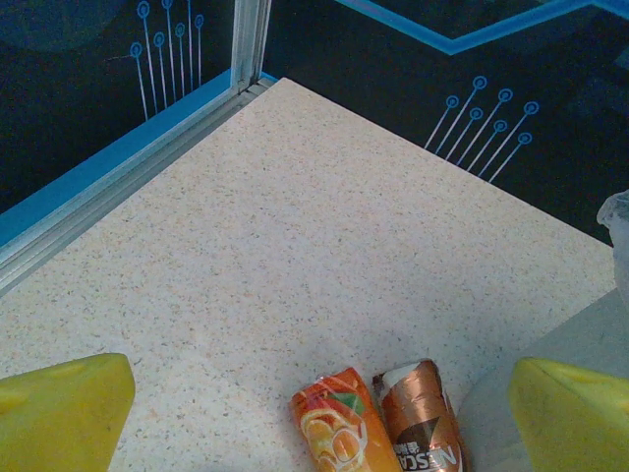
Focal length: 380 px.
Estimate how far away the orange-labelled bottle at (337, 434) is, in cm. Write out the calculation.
Physical span: about 5.6 cm
Edge pixels: (309, 447), (379, 416)
Span in pixels = sqrt((379 - 309)^2 + (447 - 416)^2) = 77 px
Distance from the camera = focal length * physical span / span in pixels = 380 * 5.6 / 77 = 27.6 cm
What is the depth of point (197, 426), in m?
0.302
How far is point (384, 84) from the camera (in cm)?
56.1
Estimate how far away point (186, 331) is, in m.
0.345
